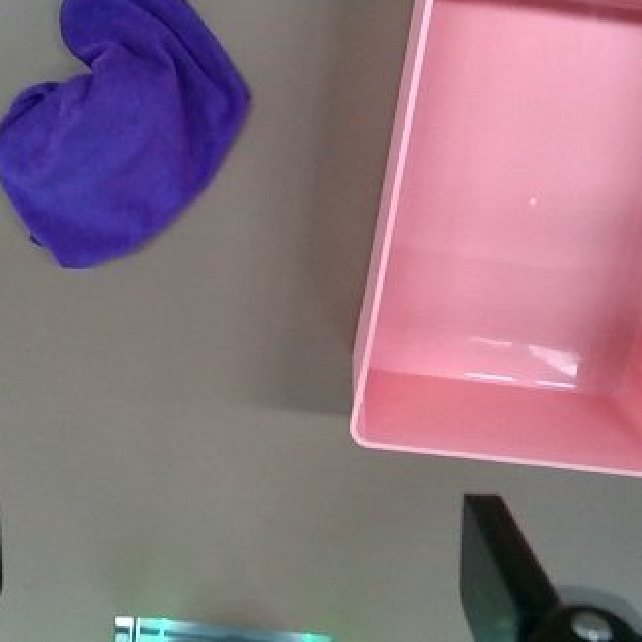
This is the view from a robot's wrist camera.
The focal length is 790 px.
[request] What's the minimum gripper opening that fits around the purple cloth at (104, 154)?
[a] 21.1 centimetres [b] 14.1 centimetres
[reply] b
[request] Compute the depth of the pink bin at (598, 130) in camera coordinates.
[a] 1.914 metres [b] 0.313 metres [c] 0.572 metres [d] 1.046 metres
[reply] c
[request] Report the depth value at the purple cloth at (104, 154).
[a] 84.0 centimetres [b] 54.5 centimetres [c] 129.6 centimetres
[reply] b
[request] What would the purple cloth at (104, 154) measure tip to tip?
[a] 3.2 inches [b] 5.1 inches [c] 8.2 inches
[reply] c
